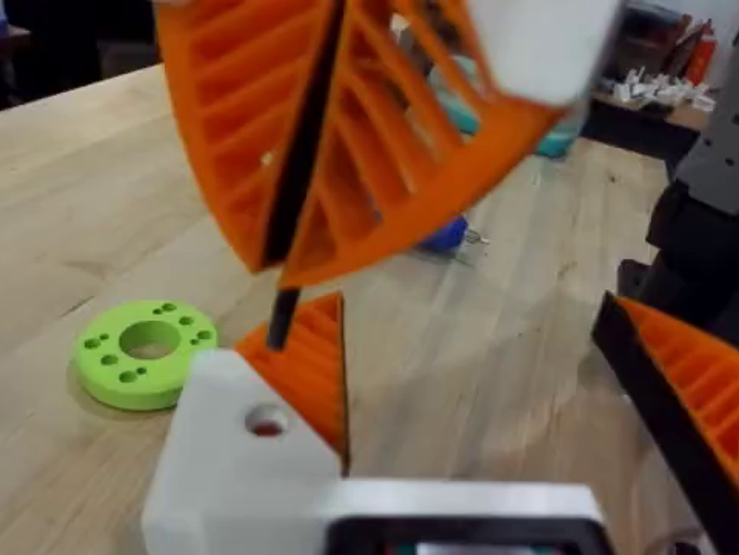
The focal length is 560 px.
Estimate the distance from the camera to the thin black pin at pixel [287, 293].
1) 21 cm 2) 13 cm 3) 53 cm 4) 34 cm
2)
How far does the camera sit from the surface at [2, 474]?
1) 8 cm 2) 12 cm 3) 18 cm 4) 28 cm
4)
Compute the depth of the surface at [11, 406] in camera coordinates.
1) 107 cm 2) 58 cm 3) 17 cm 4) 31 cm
4)
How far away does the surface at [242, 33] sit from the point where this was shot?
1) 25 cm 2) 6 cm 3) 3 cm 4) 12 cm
4)
